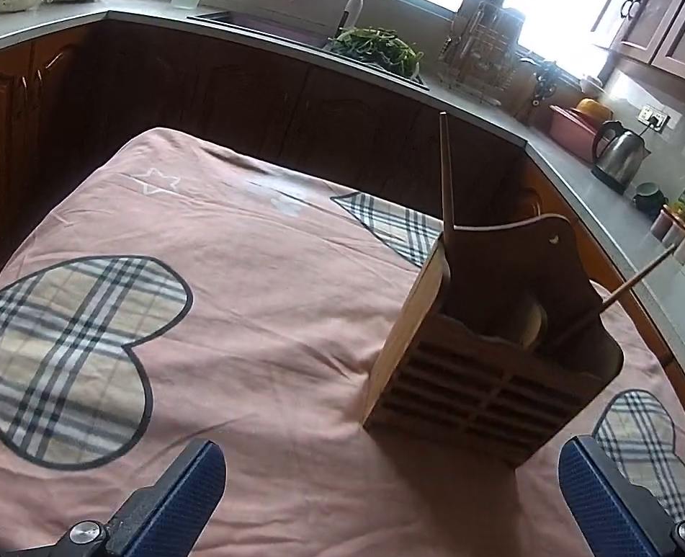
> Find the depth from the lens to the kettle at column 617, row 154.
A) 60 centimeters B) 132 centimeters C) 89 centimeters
B)
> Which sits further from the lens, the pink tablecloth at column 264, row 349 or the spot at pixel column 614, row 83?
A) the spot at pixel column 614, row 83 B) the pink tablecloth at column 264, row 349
A)
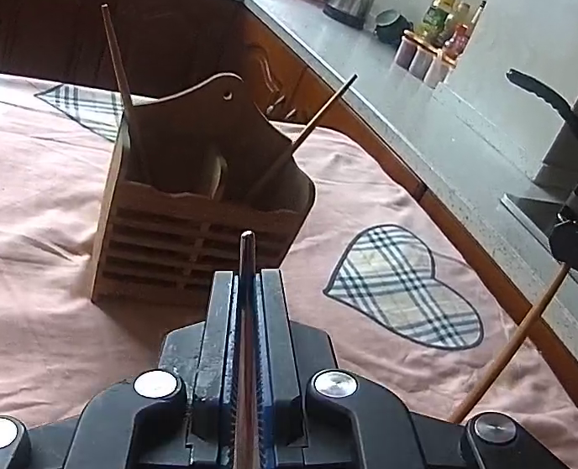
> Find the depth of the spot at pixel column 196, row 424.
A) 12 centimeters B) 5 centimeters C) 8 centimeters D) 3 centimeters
C)
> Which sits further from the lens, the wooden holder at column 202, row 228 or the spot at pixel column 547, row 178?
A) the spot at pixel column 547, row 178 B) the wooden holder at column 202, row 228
A)
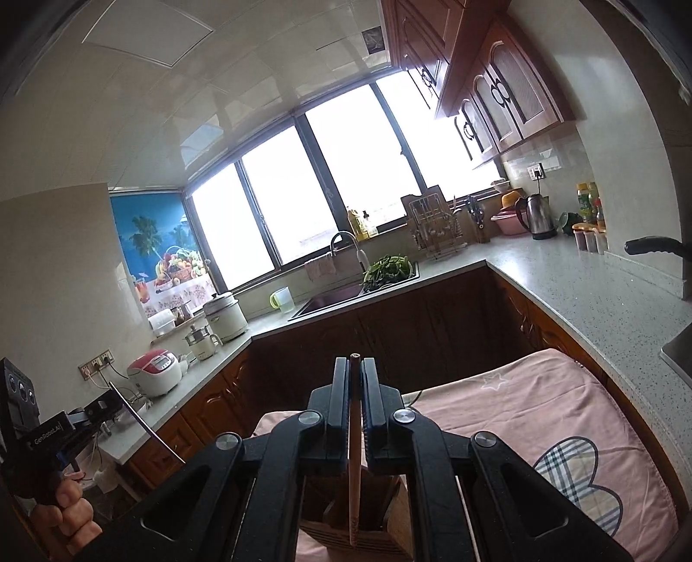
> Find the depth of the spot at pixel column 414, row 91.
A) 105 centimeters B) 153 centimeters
B)
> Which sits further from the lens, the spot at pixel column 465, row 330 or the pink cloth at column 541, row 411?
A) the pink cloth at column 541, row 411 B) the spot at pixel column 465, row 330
B)
